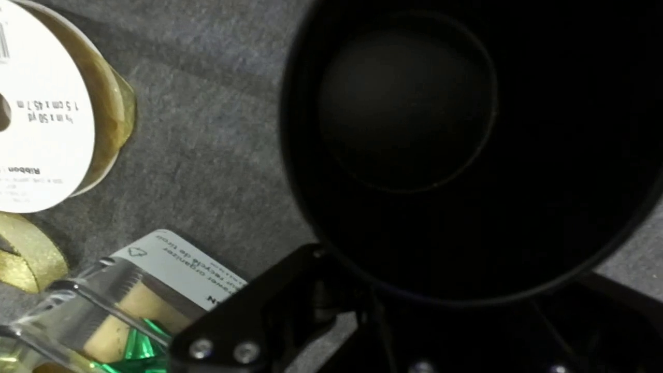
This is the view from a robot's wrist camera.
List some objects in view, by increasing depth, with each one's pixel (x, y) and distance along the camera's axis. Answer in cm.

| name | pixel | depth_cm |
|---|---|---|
| clear plastic drawer organizer | [121, 314] | 14.4 |
| gold ribbon spool | [35, 261] | 21.2 |

